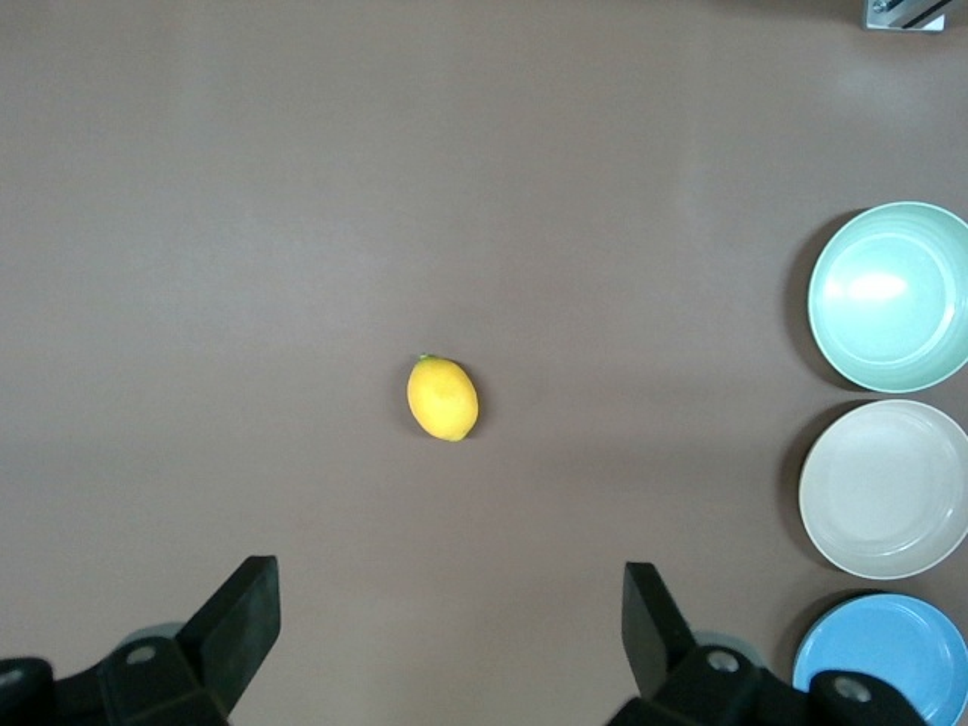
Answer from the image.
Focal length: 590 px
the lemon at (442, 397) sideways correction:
left: 4 centimetres
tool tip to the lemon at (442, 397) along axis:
42 centimetres
